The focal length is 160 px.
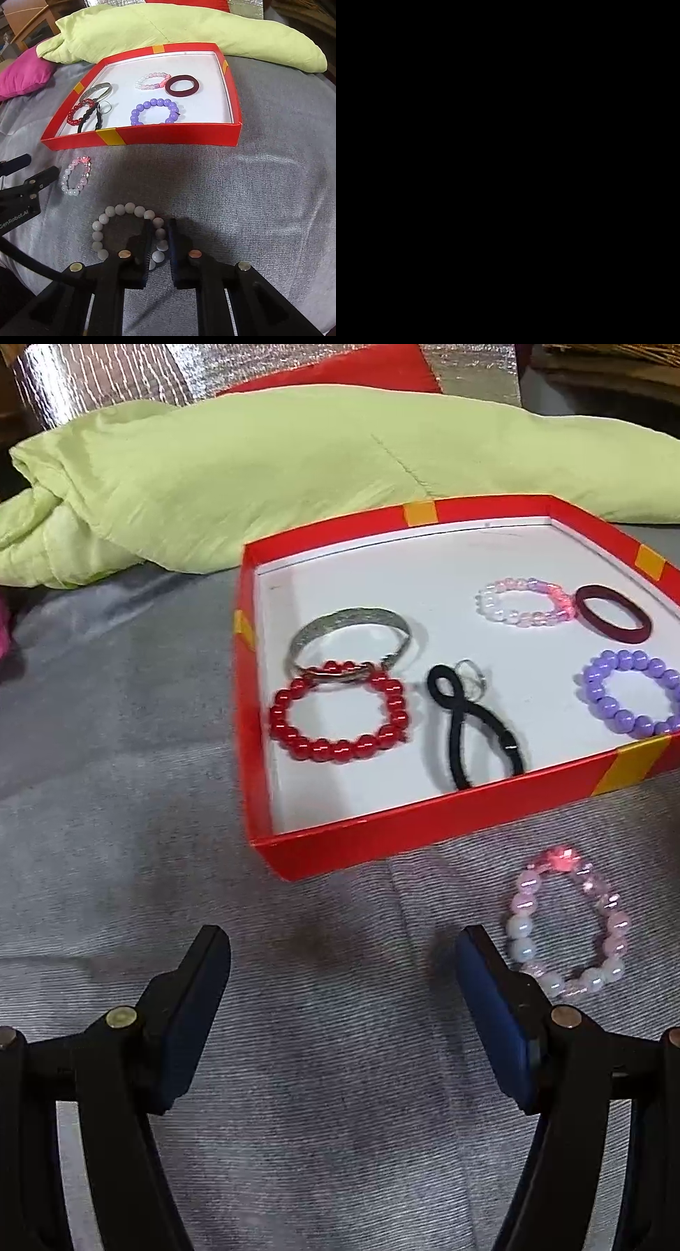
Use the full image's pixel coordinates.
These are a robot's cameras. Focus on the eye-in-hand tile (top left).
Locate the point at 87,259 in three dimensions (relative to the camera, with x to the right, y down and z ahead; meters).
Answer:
(-0.075, 0.085, 0.117)

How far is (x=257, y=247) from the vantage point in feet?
0.330

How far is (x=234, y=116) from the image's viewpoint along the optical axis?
0.488 ft

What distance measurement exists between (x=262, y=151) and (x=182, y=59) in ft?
0.807

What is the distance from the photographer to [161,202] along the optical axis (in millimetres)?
133

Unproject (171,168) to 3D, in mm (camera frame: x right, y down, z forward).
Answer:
(3, 1, 147)

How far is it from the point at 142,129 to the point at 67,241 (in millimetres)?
139

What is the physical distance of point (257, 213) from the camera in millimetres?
113

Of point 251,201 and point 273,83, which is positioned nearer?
point 251,201

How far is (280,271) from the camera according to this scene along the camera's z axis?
8.6cm

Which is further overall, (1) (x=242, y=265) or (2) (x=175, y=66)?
(2) (x=175, y=66)

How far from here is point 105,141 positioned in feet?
0.557

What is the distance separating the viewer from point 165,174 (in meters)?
0.145

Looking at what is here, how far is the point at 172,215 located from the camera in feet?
0.414

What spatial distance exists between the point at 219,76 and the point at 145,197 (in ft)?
0.712

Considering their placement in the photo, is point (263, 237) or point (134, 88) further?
point (134, 88)
